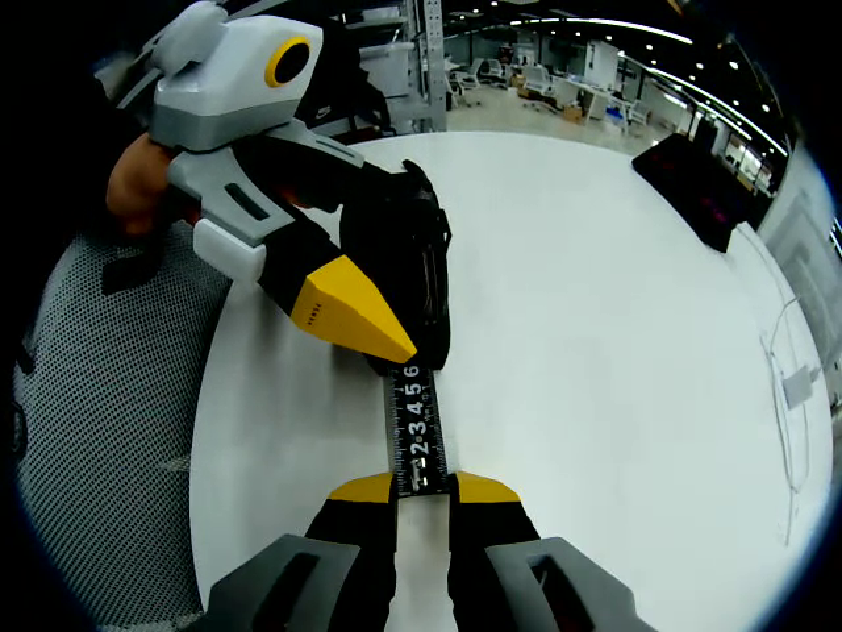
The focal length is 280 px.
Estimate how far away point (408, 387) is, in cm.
13.0
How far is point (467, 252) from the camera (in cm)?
20.4
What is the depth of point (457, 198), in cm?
24.6
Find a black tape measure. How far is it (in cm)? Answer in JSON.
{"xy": [419, 464], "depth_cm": 10.8}
